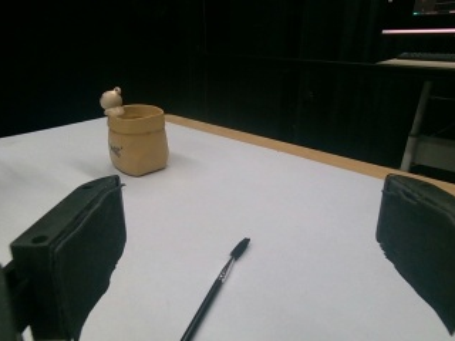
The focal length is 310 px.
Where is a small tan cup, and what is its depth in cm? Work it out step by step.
Position in the image: (137, 141)
Edge pixels: (108, 143), (165, 136)
Apparent size = sqrt((165 - 108)^2 + (143 - 136)^2) = 57 px
Actual size: about 7.3 cm
Depth = focal length * actual size / apparent size = 310 * 7.3 / 57 = 39.7 cm
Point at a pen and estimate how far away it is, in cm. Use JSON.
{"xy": [238, 252], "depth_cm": 25.8}
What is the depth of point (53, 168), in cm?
42.1
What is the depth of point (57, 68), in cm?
100.5
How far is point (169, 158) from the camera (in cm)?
46.0
